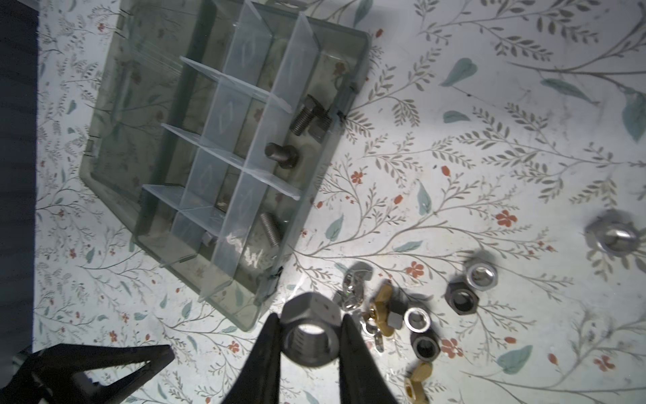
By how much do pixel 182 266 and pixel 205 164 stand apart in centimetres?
12.7

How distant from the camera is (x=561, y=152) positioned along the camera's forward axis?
191 mm

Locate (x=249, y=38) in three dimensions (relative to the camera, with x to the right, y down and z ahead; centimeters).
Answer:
(-6.7, -15.9, 24.2)

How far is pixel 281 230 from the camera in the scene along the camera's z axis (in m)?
0.277

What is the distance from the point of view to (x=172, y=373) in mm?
341

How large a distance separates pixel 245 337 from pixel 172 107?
28.4 centimetres

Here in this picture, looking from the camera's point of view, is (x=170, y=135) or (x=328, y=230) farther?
(x=170, y=135)

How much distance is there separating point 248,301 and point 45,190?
483mm

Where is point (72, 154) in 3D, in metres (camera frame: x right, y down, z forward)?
(-0.436, -0.073, 0.412)

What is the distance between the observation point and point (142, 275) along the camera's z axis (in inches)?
14.09

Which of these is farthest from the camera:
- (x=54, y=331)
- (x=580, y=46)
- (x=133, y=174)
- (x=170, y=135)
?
(x=54, y=331)

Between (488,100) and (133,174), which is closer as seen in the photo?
(488,100)

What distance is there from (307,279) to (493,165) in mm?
218

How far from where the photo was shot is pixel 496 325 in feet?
0.682

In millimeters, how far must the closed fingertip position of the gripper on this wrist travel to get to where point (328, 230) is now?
166

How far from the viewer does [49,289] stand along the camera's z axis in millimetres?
442

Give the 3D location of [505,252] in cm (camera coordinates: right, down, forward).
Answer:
(17.6, 4.7, 20.5)

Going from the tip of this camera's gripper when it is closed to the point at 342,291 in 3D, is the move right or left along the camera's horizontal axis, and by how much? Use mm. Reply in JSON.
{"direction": "right", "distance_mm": 35}

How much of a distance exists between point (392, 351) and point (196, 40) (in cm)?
39.0

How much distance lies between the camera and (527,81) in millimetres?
198

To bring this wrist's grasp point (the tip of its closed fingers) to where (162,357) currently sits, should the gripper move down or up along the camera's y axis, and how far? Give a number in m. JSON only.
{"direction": "down", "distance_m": 0.071}

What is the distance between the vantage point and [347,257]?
0.252 meters

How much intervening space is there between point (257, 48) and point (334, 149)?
0.141 metres

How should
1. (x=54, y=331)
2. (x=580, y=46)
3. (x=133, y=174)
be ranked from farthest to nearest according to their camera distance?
(x=54, y=331) → (x=133, y=174) → (x=580, y=46)

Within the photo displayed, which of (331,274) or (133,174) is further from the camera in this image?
(133,174)

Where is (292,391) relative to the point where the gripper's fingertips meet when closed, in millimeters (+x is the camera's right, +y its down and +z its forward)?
(-22, 171, 182)

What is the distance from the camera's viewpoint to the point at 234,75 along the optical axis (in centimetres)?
24.4
